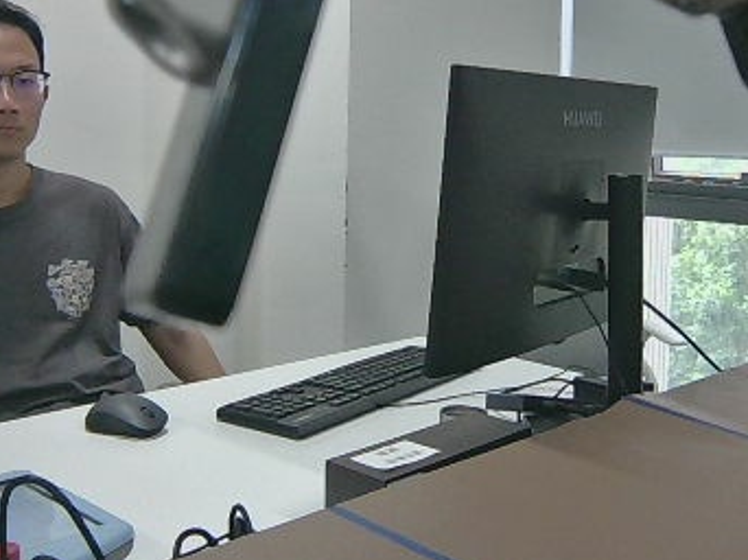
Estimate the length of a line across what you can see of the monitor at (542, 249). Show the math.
Physical size: about 31.3 cm
Endpoints: (534, 348), (558, 78)
Size in pixels = sqrt((558 - 534)^2 + (348 - 78)^2) = 271 px
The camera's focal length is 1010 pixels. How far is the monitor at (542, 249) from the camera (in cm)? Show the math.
Depth = focal length * physical size / size in pixels = 1010 * 31.3 / 271 = 116.7 cm
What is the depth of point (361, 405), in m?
1.34
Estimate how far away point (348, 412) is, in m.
1.31
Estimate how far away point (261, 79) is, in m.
0.11
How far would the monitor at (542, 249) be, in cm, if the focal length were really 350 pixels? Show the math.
Depth = focal length * physical size / size in pixels = 350 * 31.3 / 271 = 40.4 cm
